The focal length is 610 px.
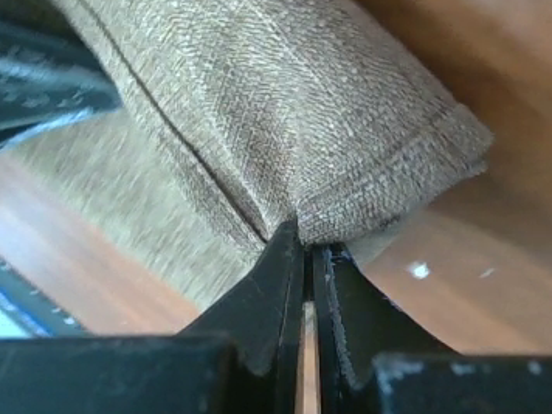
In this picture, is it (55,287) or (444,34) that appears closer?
(444,34)

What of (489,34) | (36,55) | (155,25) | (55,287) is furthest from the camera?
(55,287)

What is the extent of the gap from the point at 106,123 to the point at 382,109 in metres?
0.11

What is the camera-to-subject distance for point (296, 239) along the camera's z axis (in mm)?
130

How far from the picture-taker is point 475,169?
11.5 cm

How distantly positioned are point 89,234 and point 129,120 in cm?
13.6

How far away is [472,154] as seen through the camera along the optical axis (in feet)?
0.37

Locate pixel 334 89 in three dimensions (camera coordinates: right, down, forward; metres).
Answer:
(0.011, -0.023, 0.116)

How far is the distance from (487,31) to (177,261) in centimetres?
13.1

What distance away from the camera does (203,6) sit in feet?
0.42

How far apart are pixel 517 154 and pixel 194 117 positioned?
78 mm

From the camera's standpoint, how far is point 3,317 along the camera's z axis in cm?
57.2

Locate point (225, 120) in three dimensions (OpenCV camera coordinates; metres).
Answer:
(-0.011, -0.020, 0.139)

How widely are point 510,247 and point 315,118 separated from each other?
57 mm

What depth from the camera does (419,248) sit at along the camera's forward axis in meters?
0.16

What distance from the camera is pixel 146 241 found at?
210mm

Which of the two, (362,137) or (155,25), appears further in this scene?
(155,25)

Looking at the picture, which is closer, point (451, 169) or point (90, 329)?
point (451, 169)

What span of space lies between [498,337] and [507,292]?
19mm

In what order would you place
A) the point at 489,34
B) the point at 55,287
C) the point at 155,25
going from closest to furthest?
the point at 489,34 → the point at 155,25 → the point at 55,287

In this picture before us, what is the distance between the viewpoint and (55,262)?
0.38m

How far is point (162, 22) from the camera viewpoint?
13.8 cm

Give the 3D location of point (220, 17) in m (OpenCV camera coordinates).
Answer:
(-0.011, -0.039, 0.125)
